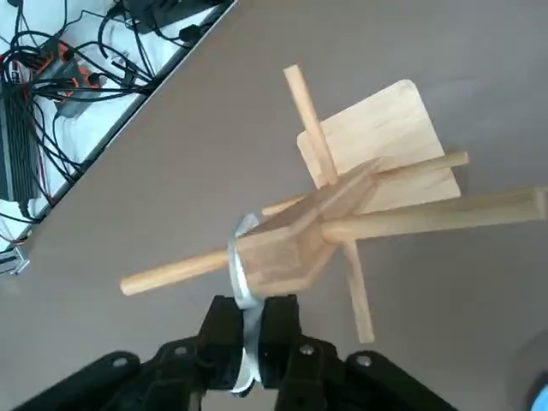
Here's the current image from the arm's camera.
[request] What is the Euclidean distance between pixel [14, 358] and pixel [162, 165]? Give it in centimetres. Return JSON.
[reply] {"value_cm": 79.9}
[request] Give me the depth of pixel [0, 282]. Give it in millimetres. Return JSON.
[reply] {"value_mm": 862}
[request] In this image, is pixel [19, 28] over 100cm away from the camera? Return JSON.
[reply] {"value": false}
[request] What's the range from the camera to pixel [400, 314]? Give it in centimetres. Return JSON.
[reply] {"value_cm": 45.2}
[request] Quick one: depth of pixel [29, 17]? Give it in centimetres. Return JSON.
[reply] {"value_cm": 63.9}
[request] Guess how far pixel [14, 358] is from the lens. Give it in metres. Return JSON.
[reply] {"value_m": 0.911}
